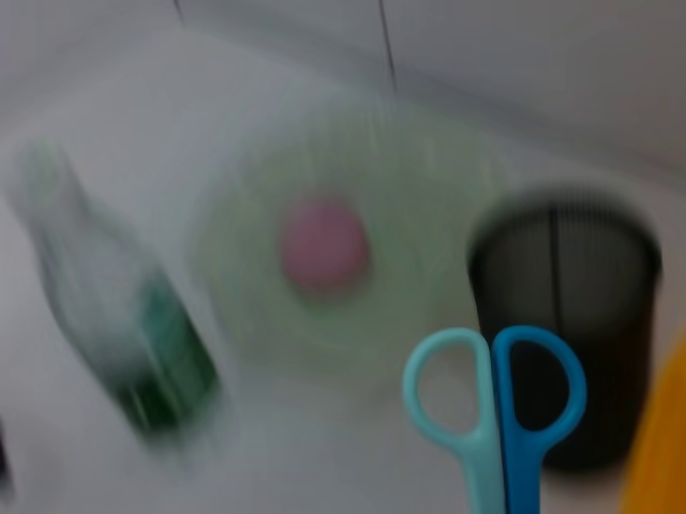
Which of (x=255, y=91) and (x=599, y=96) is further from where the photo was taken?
(x=255, y=91)

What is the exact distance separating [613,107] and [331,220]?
228 millimetres

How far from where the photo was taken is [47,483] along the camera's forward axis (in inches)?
18.50

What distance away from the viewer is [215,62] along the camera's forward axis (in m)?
0.875

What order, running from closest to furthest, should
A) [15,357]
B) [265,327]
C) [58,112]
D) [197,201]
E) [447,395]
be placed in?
[447,395] < [265,327] < [15,357] < [197,201] < [58,112]

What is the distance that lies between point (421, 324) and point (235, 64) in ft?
1.674

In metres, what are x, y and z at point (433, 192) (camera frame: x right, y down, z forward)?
(0.072, -0.058, 0.563)

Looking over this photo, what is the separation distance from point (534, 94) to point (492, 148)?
75 millimetres

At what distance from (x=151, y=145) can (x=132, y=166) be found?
0.046m

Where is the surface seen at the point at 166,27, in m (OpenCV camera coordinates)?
(-0.248, -0.314, 0.885)

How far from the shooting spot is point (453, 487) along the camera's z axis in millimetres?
380

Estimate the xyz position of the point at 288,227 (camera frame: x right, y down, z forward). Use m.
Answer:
(-0.050, -0.026, 0.526)

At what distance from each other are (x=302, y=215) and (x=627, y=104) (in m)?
0.254

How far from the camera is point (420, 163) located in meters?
0.608

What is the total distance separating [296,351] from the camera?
1.610ft

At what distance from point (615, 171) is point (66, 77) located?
66.1 centimetres

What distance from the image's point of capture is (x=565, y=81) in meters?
0.476

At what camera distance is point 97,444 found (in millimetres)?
485

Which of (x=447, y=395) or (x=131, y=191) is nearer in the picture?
(x=447, y=395)

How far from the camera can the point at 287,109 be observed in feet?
2.616

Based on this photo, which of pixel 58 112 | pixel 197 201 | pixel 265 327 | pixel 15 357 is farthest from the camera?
pixel 58 112

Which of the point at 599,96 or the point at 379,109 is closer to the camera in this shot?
the point at 599,96

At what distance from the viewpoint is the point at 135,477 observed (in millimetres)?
452
